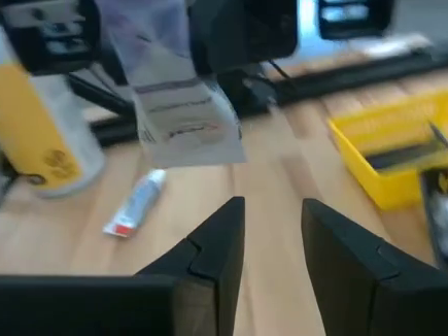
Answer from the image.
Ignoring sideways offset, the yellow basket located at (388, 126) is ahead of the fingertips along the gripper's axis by 28.8 centimetres.
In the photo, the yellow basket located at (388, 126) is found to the right of the gripper.
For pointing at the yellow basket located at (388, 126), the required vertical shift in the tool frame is down.
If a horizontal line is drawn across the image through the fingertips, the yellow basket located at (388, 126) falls above it.
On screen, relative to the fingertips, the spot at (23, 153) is higher.
